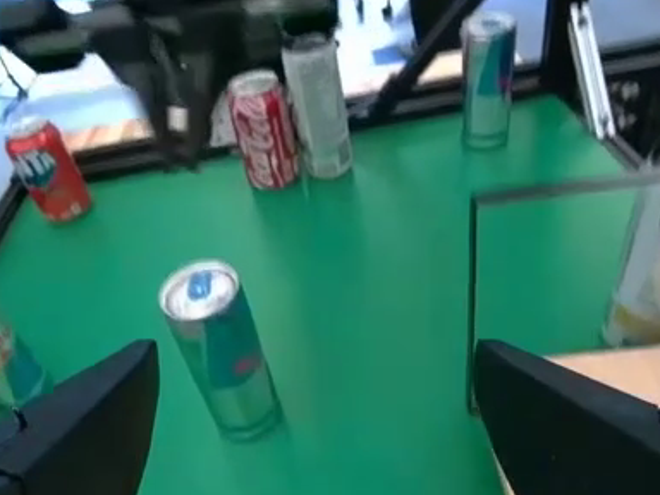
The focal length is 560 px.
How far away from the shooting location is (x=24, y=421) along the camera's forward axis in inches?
2.62

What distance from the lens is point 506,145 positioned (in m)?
0.666

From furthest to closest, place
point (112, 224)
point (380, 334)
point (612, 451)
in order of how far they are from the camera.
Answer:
point (112, 224) → point (380, 334) → point (612, 451)

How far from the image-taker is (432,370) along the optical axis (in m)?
0.434

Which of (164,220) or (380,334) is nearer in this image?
(380,334)

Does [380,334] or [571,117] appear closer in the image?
[380,334]

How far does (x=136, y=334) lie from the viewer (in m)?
0.503

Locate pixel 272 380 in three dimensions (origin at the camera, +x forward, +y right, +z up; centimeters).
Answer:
(40.7, -4.3, -9.9)

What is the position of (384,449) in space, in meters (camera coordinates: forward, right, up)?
(0.386, 0.037, -0.140)

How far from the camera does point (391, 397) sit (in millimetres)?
419

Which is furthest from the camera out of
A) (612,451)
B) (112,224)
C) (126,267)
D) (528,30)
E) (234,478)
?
(528,30)

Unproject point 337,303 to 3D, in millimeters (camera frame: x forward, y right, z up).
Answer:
(502, 6, -50)

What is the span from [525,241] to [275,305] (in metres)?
0.236

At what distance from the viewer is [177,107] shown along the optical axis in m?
0.287

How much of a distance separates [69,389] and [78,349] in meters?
0.470

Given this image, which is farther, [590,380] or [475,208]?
[475,208]

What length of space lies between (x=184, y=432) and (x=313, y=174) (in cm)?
34.8

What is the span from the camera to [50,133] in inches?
24.53

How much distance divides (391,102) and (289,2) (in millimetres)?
440

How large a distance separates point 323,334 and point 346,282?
6.6 cm

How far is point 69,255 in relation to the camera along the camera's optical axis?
61.8 cm

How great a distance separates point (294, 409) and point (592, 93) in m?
0.497

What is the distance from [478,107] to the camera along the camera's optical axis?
640 mm
